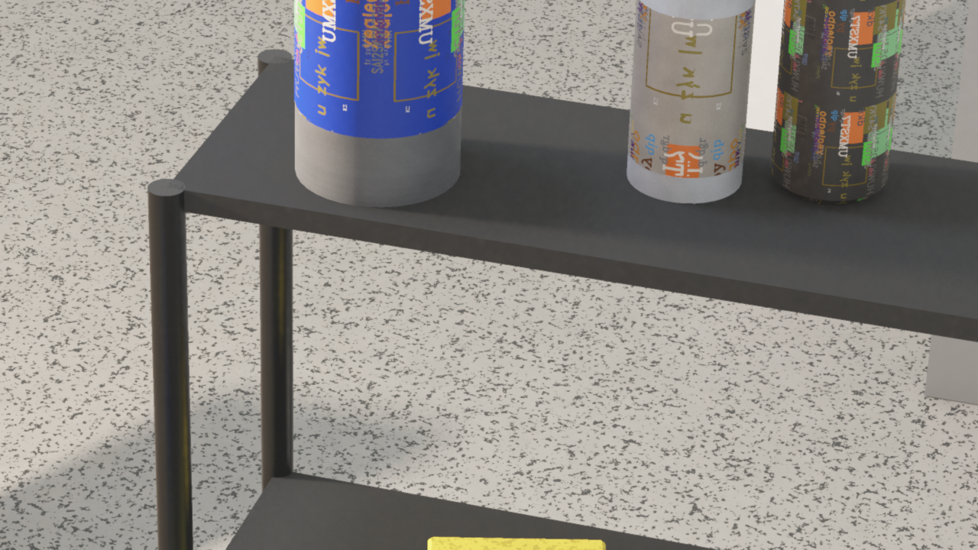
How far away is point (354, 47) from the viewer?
157.1cm

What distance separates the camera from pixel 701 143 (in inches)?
63.41

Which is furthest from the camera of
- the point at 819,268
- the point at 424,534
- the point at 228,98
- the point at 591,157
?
the point at 228,98

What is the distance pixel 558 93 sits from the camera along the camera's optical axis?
478.5cm

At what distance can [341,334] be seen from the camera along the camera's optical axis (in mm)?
4126

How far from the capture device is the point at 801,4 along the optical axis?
5.184 ft

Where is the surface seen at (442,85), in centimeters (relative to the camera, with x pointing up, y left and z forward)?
(9.8, 2.4, 159.6)

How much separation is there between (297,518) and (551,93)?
116.64 inches

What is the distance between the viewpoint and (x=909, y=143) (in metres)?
4.67

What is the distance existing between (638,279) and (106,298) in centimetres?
268.7

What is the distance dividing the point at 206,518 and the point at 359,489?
6.143ft

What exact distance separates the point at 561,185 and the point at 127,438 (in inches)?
91.09

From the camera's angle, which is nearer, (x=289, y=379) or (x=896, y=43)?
(x=896, y=43)

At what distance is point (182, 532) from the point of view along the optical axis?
172.3 cm

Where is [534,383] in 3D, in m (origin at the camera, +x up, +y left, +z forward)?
(-0.140, -0.059, 4.032)

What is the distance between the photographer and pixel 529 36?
4965 mm

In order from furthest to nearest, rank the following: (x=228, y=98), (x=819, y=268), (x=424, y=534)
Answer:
(x=228, y=98) → (x=424, y=534) → (x=819, y=268)

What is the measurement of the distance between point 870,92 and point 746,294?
5.05 inches

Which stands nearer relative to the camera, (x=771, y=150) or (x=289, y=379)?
(x=771, y=150)

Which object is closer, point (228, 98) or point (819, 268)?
point (819, 268)

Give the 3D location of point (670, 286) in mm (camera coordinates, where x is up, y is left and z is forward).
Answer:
(-6, -92, 1569)

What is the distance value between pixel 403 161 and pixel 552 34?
3.39 metres

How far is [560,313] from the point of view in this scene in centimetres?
419.2
